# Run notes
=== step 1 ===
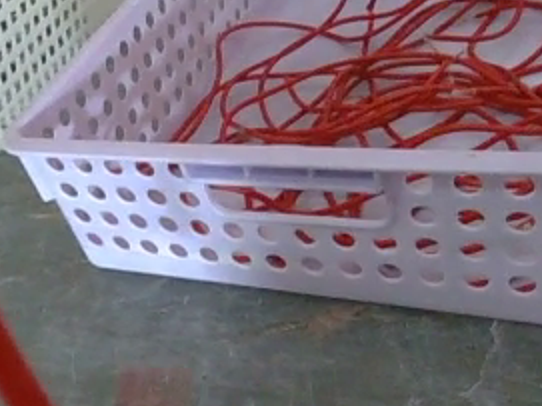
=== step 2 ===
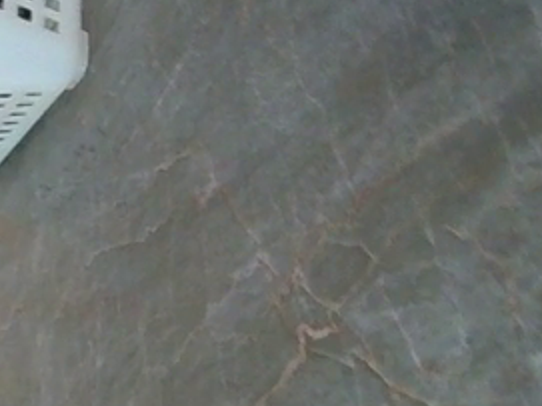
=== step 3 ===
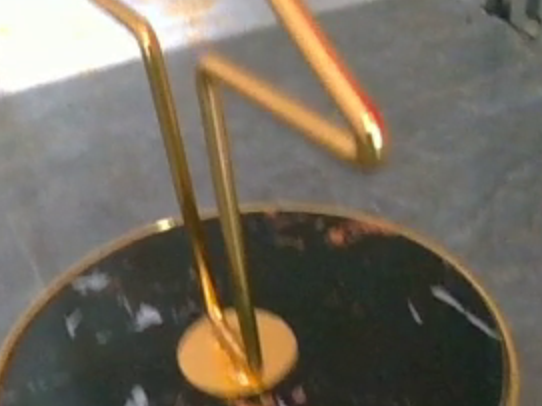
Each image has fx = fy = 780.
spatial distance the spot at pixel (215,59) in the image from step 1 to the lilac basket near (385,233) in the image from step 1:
0.225 metres
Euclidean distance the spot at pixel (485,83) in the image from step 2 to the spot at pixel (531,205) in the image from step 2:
0.028 metres
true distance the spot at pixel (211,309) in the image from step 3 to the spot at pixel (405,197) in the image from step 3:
0.118 metres
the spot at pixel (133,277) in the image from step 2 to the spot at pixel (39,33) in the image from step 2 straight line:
0.116 metres
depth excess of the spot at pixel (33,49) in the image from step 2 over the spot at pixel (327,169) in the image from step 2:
0.119 metres
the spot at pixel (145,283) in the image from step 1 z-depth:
0.352 metres
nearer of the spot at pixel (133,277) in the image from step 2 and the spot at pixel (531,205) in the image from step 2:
The spot at pixel (531,205) in the image from step 2
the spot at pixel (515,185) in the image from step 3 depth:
0.326 metres
